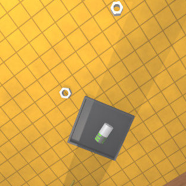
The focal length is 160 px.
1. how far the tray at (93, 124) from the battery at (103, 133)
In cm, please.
I get 4.3 cm.
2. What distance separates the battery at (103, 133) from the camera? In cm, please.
That's 39.7 cm.
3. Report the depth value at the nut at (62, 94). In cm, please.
About 42.6 cm.
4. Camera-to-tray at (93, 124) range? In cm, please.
Depth: 42.6 cm.
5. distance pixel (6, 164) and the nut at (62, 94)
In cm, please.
Looks like 26.1 cm.
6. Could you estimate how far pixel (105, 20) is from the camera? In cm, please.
I'd estimate 41.4 cm.
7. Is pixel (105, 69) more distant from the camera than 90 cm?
No.
